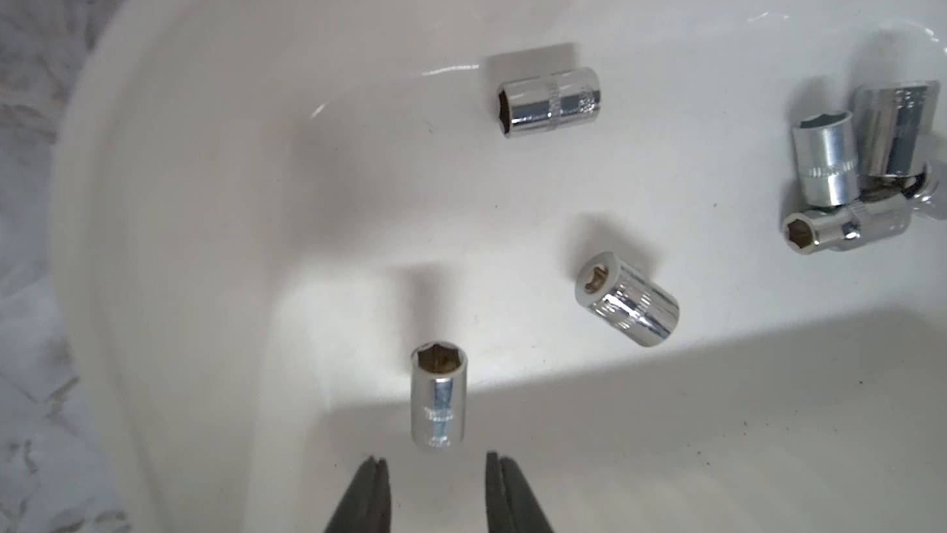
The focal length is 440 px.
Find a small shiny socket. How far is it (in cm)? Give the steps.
Pixel: (614, 292)
Opposite edges: (582, 268), (673, 330)
Apparent span = sqrt((673 - 582)**2 + (330 - 268)**2) = 110 px
Actual span ~ 3.3 cm
Depth = focal length * actual span / apparent span = 440 * 3.3 / 110 = 13.2 cm
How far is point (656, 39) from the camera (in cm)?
11.7
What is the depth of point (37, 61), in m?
0.107
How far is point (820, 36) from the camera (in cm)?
12.3
